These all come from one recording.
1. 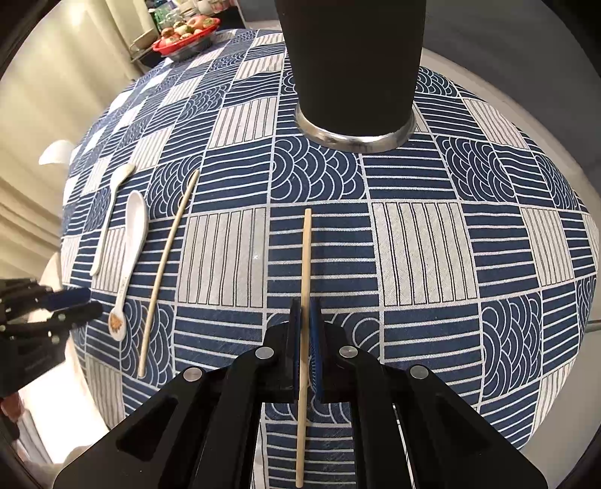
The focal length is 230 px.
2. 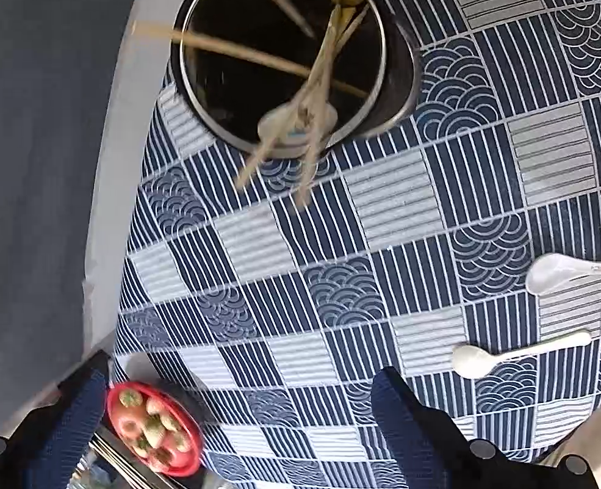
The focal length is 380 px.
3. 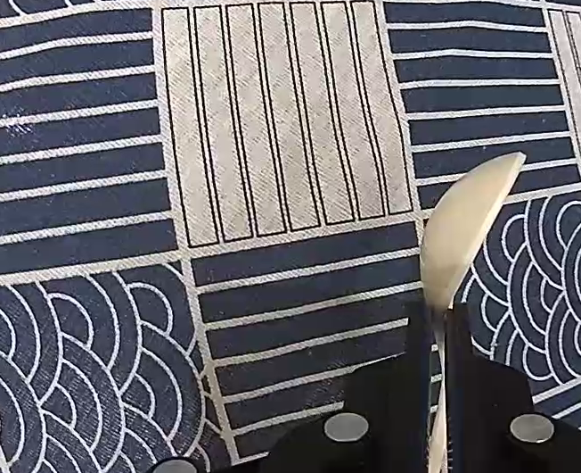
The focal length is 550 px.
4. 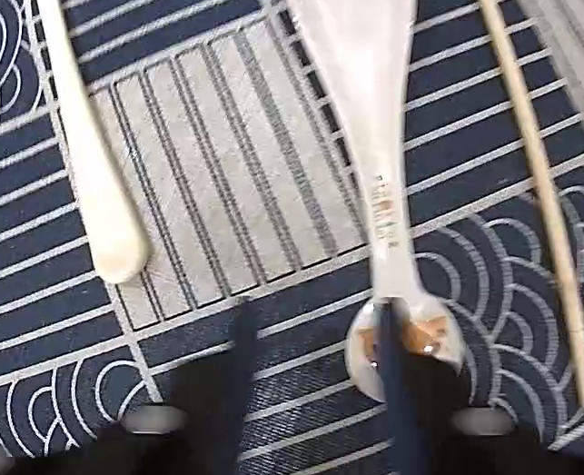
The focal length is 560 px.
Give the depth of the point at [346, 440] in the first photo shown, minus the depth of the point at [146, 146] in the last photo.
-5.1 centimeters

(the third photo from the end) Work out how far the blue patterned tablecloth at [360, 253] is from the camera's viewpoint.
34.7 centimeters

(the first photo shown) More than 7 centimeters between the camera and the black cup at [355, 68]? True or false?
True

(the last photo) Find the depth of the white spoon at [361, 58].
14.8 centimeters

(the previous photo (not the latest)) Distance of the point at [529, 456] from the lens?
7.3 centimeters

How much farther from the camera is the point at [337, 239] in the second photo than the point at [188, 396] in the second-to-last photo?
19.5 centimeters

